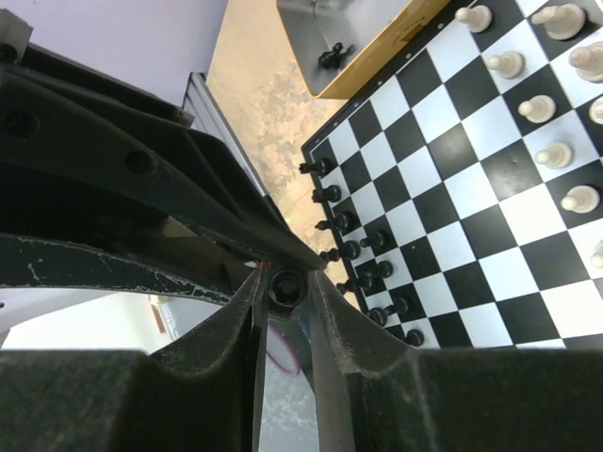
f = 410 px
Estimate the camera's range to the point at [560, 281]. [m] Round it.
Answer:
About 0.26 m
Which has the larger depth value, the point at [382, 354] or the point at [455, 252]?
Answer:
The point at [455, 252]
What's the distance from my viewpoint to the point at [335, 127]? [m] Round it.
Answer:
About 0.39 m
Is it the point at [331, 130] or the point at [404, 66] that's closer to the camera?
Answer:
The point at [404, 66]
